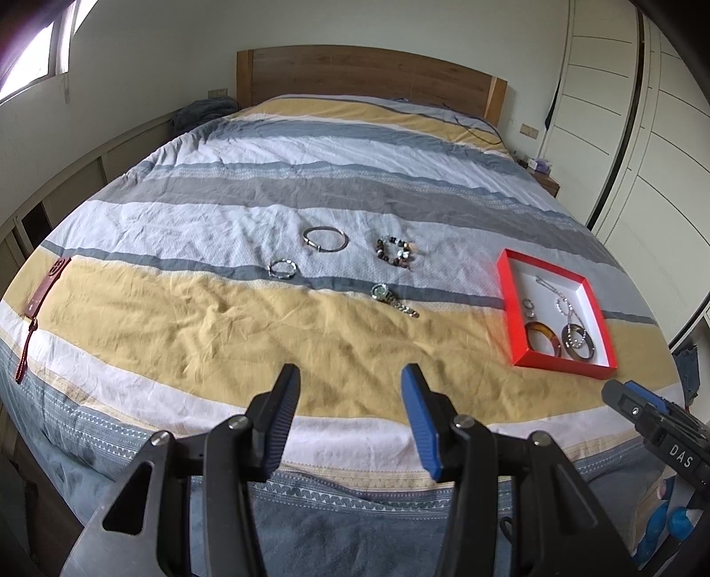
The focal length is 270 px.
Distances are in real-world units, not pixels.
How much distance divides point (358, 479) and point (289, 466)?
0.192ft

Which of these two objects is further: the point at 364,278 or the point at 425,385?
the point at 364,278

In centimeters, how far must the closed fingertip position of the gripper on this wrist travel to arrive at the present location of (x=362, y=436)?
12.7

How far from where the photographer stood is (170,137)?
4.355 feet

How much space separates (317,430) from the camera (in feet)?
0.731

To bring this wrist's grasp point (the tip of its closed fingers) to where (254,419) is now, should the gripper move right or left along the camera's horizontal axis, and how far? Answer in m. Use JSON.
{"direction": "left", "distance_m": 0.032}

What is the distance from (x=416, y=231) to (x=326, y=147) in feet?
1.697

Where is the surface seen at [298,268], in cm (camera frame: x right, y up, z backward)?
(-7.3, 4.2, -36.9)

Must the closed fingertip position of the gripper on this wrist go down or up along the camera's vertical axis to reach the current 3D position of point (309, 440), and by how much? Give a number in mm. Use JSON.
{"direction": "down", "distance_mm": 89}

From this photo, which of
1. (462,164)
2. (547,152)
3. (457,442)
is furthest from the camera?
(547,152)

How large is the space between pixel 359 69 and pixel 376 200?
1.479m

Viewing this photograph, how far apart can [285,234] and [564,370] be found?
1.517 ft

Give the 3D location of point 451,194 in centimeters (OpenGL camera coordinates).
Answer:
(24.6, 25.4, -60.0)

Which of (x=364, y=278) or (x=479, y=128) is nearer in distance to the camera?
(x=364, y=278)

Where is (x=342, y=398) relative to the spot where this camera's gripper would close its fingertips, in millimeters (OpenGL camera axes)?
(-8, -61, -118)

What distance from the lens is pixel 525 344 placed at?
0.276 m

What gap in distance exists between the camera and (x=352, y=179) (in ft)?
1.925

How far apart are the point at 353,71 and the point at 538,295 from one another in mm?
1738

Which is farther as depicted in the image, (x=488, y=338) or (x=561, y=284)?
(x=561, y=284)

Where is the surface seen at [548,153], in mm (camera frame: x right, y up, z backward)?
(1532, 1127, -1478)

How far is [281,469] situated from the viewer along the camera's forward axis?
0.603ft

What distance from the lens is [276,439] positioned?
77 mm

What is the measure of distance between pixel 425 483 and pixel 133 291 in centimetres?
43.1

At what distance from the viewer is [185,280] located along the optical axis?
0.329 meters

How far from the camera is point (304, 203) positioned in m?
0.496

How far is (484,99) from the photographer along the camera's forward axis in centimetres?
132.3

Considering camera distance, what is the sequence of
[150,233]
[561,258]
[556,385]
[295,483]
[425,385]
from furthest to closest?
1. [561,258]
2. [150,233]
3. [556,385]
4. [295,483]
5. [425,385]
